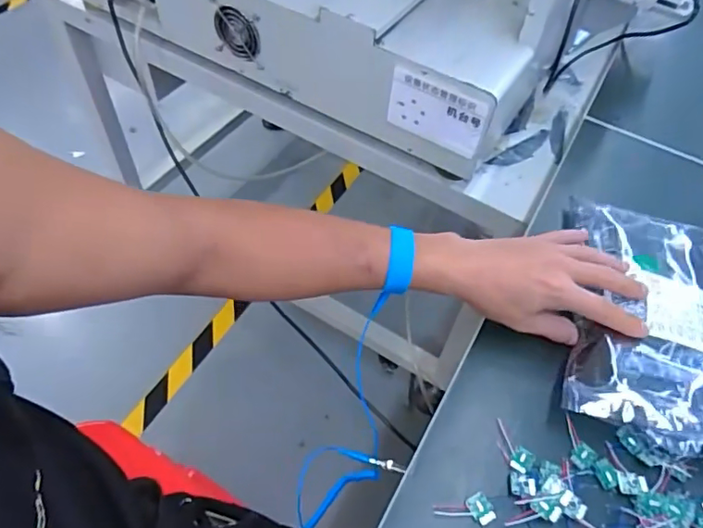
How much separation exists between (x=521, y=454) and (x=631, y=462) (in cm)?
8.8

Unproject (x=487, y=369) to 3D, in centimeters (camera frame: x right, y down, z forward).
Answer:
(11.8, 9.1, 45.9)

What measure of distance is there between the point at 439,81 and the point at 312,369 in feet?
2.618

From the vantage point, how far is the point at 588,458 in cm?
41.4

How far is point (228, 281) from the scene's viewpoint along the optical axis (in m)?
0.406

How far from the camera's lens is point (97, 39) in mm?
933

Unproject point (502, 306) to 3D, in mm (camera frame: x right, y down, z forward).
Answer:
(125, 35, 439)

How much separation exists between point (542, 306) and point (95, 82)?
1042mm

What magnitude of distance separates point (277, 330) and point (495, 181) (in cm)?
72.2

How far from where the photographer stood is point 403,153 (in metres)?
0.715

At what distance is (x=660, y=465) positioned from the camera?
1.345 ft

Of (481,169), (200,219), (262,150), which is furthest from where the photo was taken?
(262,150)

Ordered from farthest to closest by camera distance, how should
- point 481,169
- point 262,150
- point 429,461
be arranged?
point 262,150
point 481,169
point 429,461

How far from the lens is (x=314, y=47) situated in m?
0.674

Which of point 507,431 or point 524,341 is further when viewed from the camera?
point 524,341

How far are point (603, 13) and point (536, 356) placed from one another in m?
0.608

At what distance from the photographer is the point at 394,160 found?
737 millimetres

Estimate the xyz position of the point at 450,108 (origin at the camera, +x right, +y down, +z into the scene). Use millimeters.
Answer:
(115, -179, 613)

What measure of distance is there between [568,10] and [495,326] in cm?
53.5

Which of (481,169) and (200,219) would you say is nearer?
(200,219)

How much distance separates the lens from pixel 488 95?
582 mm

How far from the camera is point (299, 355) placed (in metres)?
1.250
